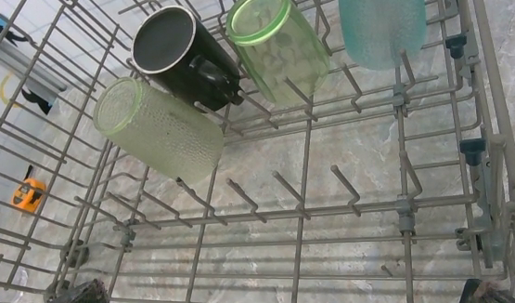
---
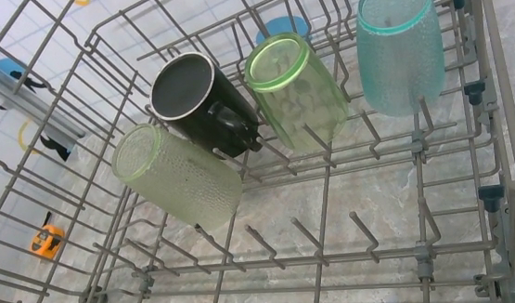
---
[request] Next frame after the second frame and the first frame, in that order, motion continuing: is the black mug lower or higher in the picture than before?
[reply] Higher.
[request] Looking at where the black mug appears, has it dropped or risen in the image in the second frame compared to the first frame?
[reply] Dropped.
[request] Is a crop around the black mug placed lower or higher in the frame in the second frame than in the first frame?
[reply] Lower.
